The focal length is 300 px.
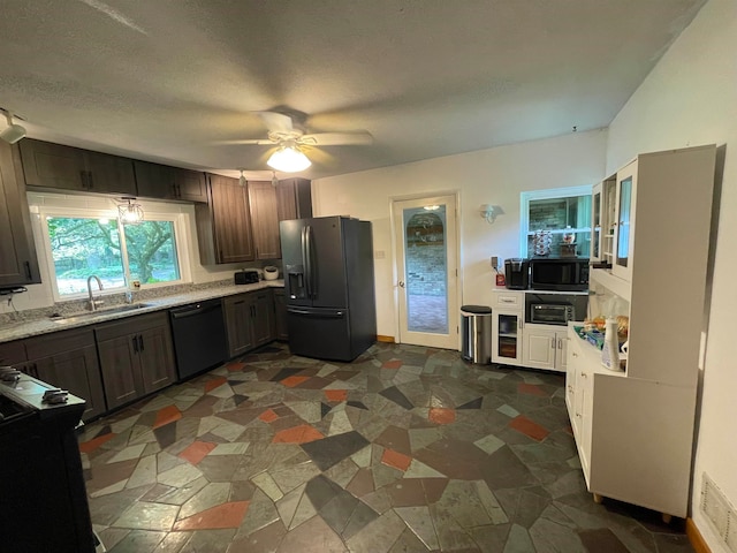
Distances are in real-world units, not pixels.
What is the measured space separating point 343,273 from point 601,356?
261cm

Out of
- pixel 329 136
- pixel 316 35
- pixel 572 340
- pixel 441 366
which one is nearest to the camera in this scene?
pixel 316 35

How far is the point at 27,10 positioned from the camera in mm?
1214

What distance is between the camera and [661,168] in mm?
1399

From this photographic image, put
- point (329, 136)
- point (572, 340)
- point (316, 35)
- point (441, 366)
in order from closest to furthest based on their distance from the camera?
point (316, 35)
point (572, 340)
point (329, 136)
point (441, 366)

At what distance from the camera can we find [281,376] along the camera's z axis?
356cm

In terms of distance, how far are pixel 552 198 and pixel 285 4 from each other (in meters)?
3.29

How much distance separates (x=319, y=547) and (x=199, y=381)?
2.63 m

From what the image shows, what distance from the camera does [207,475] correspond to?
2.06 metres

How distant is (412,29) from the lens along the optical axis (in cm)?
146

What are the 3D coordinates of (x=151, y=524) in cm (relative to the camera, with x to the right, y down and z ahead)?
(-122, 140, 171)

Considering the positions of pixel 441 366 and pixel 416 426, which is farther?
pixel 441 366

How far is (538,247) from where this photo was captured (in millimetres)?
3523

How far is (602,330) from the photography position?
81.9 inches

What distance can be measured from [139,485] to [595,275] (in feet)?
11.5

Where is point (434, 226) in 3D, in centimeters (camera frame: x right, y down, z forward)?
(88, -66, 401)

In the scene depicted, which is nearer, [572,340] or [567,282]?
[572,340]

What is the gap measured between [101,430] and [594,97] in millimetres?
4875

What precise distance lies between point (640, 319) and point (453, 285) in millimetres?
2497

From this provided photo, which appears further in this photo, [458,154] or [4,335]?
[458,154]

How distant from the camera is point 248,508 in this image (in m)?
1.78

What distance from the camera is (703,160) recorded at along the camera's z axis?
135cm

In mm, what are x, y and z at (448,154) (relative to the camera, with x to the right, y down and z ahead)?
(987, -1498, 3742)
